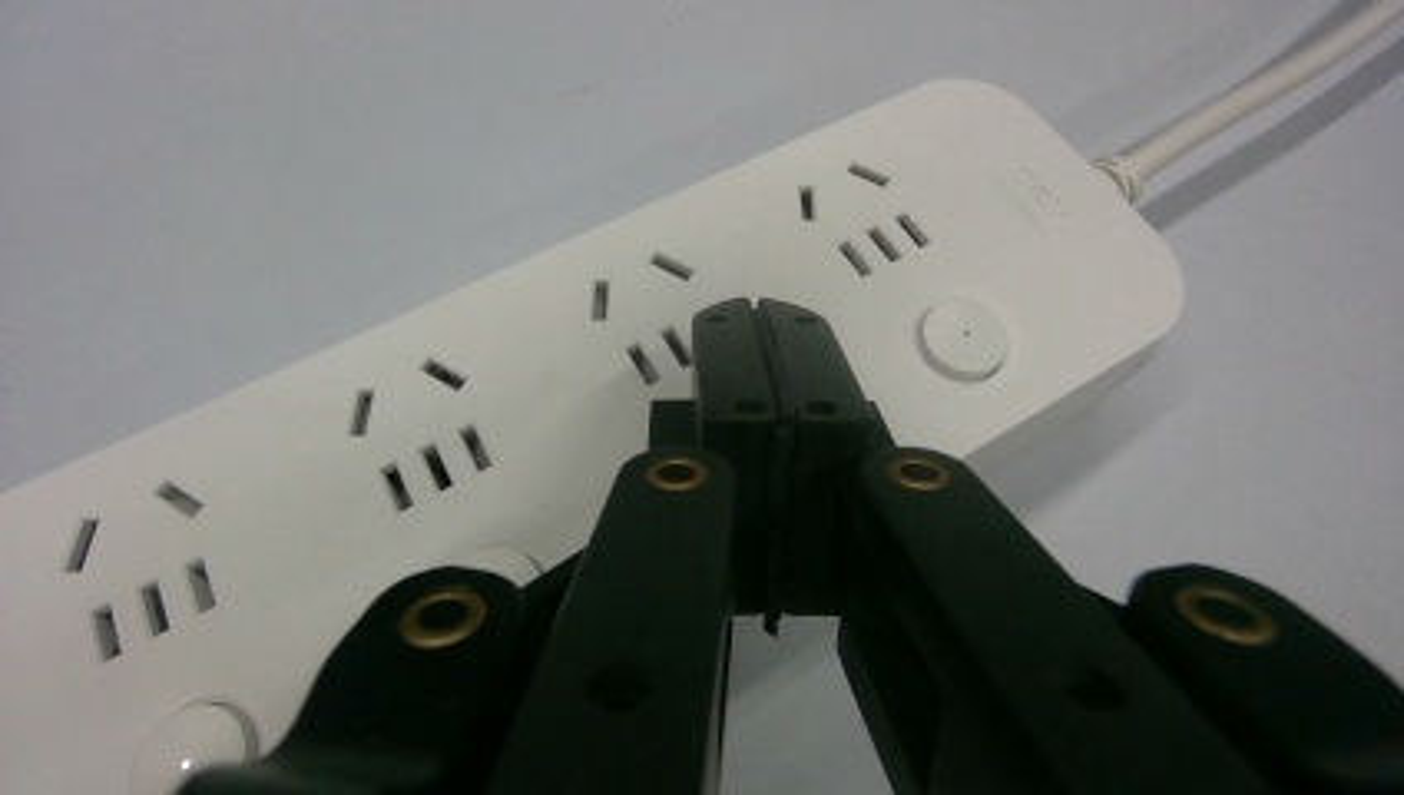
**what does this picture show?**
a black robotic gripper in front of a white power strip on a light, plain surface.

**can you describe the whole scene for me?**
a white power strip lies diagonally across a plain pale surface, with its cord running off toward the top right. it has a row of sockets along it and round white buttons near the lower edge. a black gripper reaches in from the bottom and covers part of the strip.

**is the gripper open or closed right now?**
it's closed

